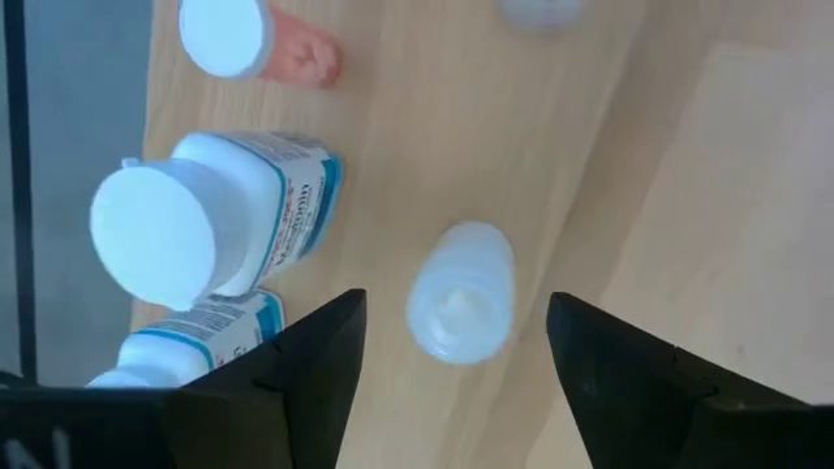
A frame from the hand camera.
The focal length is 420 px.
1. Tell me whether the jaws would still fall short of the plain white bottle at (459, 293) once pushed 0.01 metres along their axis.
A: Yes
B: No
A
